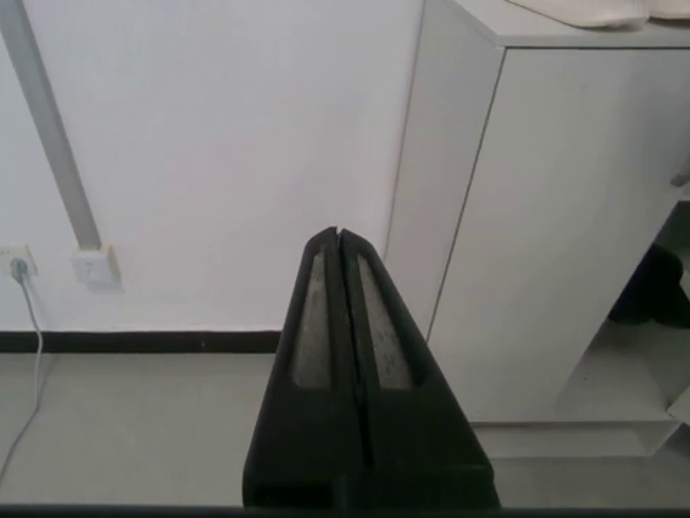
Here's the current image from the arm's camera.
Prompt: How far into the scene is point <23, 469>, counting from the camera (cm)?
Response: 78.9 centimetres

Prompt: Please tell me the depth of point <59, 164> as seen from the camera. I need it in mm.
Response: 691 millimetres

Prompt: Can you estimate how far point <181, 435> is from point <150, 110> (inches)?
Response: 23.1 inches

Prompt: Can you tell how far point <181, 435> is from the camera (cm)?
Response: 86.4 centimetres

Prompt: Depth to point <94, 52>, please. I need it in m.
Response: 0.616 metres

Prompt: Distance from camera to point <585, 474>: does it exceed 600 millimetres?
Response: Yes

